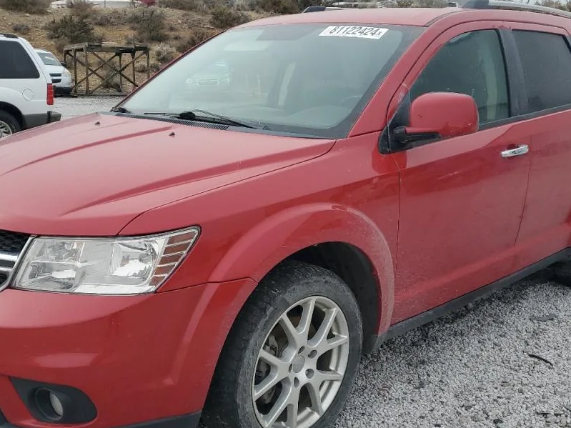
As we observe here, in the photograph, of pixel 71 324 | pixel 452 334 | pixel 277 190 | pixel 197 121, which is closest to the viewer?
pixel 71 324

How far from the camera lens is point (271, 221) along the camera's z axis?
2.48 metres

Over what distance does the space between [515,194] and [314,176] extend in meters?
1.53

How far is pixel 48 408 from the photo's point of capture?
2277mm

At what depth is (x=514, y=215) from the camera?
12.3 feet

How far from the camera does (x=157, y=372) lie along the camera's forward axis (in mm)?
2261

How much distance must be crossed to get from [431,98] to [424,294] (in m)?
0.93

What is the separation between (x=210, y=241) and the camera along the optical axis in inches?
90.7

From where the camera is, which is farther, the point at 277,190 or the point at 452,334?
the point at 452,334

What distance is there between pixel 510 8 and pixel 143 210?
2.91m

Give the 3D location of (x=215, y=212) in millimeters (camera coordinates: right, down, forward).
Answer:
(-236, -4, 2327)

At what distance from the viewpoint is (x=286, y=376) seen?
8.79 feet

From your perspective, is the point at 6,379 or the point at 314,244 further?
the point at 314,244

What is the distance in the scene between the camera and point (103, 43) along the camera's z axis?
31378 mm

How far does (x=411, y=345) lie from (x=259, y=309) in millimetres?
1675

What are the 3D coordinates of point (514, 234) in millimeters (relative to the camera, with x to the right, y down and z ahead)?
(1244, 111, 3821)

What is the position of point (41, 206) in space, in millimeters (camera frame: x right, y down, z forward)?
(-817, -26, 2291)

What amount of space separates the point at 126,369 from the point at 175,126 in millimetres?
1336

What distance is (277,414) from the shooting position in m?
2.68

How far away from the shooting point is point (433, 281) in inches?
131

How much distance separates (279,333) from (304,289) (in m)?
0.22

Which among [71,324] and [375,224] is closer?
[71,324]

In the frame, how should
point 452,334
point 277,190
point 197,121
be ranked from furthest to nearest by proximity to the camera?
1. point 452,334
2. point 197,121
3. point 277,190
